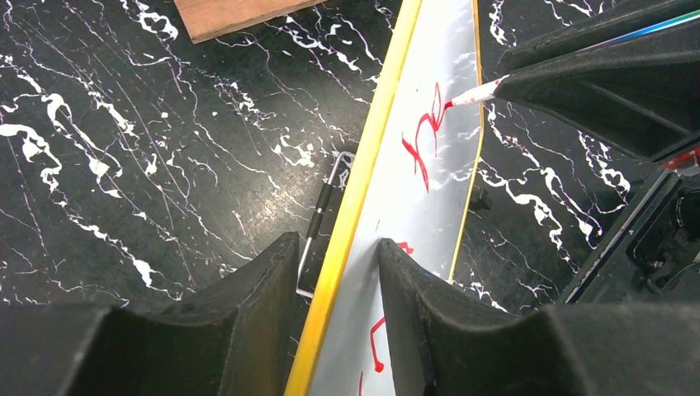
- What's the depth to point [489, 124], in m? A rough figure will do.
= 0.42
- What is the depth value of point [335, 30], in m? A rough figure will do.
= 0.40
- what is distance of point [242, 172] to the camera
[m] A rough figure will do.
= 0.36
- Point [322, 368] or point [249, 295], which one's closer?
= point [249, 295]
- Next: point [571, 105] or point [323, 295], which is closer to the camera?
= point [323, 295]
